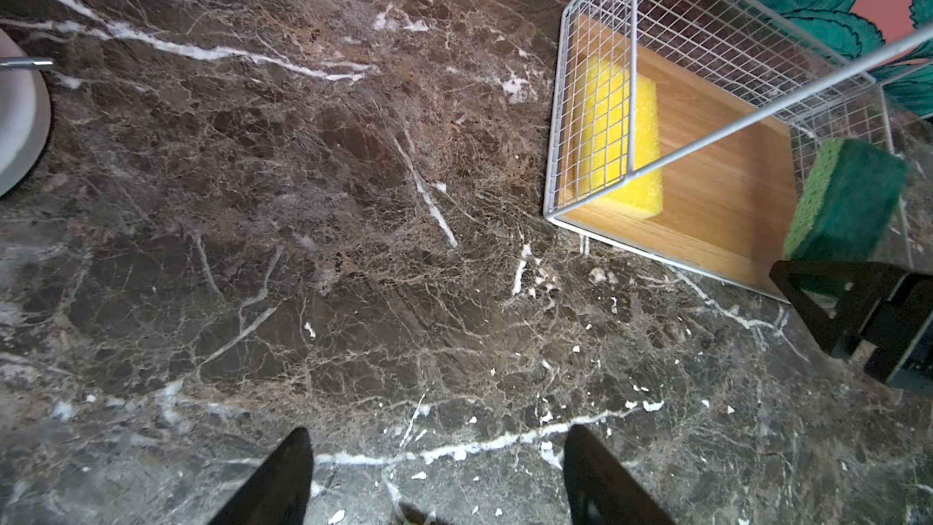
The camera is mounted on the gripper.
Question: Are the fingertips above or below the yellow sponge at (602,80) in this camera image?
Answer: Below

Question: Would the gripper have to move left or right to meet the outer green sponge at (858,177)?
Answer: right

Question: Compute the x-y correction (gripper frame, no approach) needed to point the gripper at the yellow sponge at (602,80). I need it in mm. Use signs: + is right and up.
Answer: 135, 62

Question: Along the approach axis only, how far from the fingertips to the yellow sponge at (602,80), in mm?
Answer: 254

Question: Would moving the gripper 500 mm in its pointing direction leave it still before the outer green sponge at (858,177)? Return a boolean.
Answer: False

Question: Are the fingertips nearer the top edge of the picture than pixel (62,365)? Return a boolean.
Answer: False

